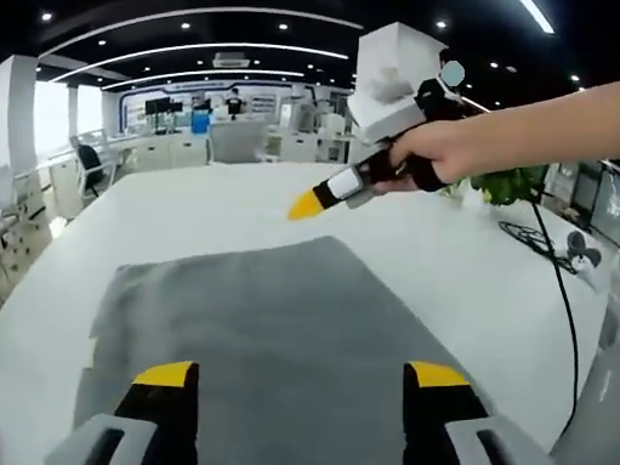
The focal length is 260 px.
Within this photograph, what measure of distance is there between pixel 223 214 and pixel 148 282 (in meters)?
0.25

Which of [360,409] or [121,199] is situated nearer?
[360,409]

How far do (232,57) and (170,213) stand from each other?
628.8cm

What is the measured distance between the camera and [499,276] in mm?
380

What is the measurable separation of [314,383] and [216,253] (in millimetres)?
253

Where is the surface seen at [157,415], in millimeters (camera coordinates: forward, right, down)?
(57, -51, 59)

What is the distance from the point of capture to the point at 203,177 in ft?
2.62

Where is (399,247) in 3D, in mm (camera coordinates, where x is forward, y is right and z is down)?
(445, 162, 25)

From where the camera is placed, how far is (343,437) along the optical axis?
143 mm

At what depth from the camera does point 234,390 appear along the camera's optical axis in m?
0.17

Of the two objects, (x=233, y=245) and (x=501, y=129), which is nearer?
(x=501, y=129)

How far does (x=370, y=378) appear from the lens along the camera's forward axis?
0.20 meters

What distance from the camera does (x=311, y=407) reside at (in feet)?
0.55

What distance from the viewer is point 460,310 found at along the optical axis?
29.2 cm

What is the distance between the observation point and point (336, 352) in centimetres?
22.2

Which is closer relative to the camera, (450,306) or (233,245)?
(450,306)

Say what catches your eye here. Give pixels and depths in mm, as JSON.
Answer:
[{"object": "towel", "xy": [254, 367], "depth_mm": 199}, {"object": "white table", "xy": [443, 251], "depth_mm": 444}]

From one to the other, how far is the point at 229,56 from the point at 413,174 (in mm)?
6589
